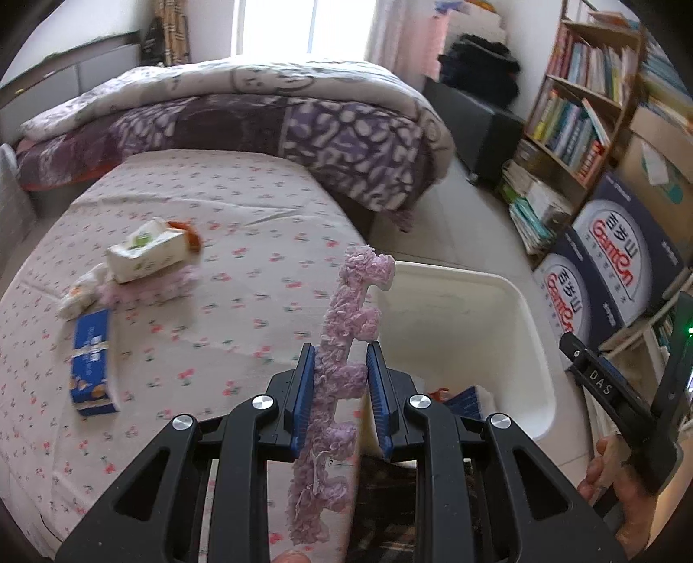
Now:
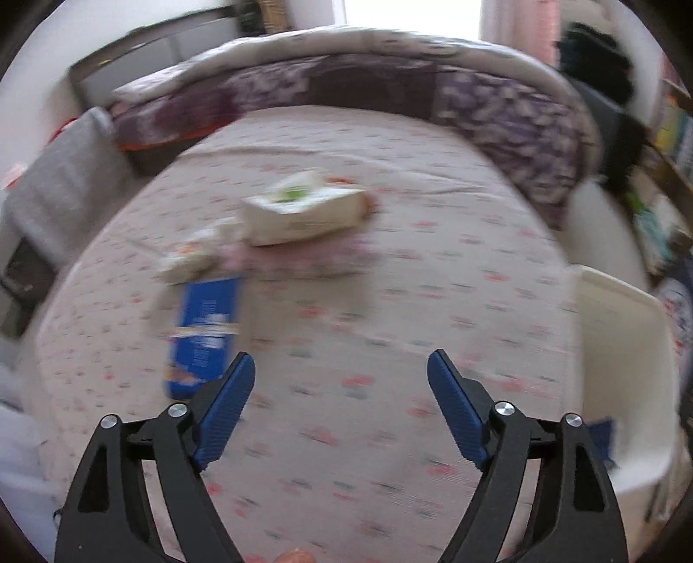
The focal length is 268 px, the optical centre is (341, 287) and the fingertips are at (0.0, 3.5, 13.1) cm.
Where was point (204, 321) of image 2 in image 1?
[90, 343]
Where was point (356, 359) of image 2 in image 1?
[184, 358]
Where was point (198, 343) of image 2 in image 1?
[87, 359]
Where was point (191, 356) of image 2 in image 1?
[83, 369]
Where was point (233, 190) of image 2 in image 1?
[108, 237]
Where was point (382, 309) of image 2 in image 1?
[201, 320]
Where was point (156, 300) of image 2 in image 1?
[59, 334]
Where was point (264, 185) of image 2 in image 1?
[128, 232]
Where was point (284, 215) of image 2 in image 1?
[132, 259]
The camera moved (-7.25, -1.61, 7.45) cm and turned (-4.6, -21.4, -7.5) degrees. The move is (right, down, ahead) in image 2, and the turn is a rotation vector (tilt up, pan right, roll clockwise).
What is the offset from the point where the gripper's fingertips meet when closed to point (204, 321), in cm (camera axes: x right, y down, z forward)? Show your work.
In image 1: (90, 343)
Lens distortion: too large to triangulate
Depth by eye ~ 18.0 cm
Right of the camera ~ -10.2 cm
Down from the camera ~ 2.6 cm
Offset = (right, down, depth) - fingertips = (-10.2, 2.6, 18.0) - (0.0, 3.5, 13.1) = (-10.2, -0.9, 4.9) cm
If I closed now, would that point be between the fingertips? no
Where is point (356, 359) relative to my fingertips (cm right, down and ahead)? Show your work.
In image 1: (184, 358)
Lens distortion: too large to triangulate
Depth by eye ~ 17.5 cm
Right of the camera = (x - centre x) * depth / focal length = (356 - 341) * 17.5 / 268 = 1.0 cm
Down from the camera = (y - centre y) * depth / focal length = (359 - 287) * 17.5 / 268 = 4.7 cm
Offset = (right, down, depth) - fingertips = (1.0, 4.7, 17.5) - (0.0, 3.5, 13.1) = (1.0, 1.2, 4.4) cm
If I closed now, would that point be between the fingertips? no
